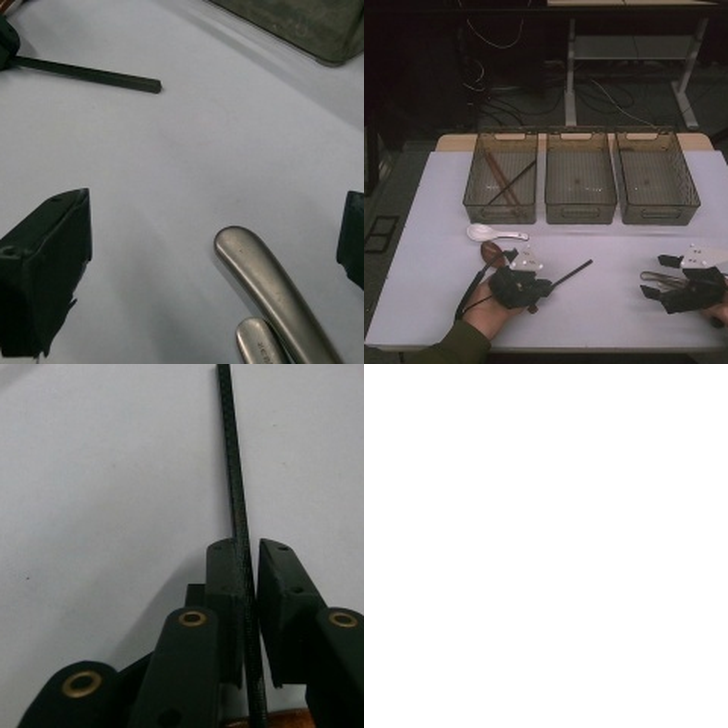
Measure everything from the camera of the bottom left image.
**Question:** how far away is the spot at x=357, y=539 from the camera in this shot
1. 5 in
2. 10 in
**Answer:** 1.

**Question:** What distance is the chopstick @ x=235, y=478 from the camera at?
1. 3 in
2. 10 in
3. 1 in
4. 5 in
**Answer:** 4.

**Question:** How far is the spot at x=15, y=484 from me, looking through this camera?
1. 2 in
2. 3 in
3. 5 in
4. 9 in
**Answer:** 3.

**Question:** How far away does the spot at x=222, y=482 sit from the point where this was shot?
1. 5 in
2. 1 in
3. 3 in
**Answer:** 1.

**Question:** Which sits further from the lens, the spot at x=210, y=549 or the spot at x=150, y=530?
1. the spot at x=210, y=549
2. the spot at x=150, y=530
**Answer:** 2.

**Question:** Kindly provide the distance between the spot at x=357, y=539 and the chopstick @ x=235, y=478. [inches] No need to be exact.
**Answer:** 2 in

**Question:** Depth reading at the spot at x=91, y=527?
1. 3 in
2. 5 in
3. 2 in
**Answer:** 2.

